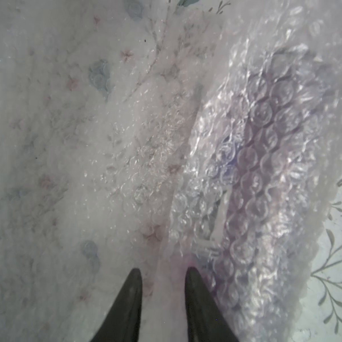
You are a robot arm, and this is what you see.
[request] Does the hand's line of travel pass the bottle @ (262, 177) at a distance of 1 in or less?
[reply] no
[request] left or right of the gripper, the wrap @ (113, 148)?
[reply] Looks like left.
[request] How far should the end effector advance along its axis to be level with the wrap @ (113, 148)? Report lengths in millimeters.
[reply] Around 70 mm forward.
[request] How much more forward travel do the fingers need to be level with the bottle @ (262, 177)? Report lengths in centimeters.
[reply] I'd say 2.1 cm.
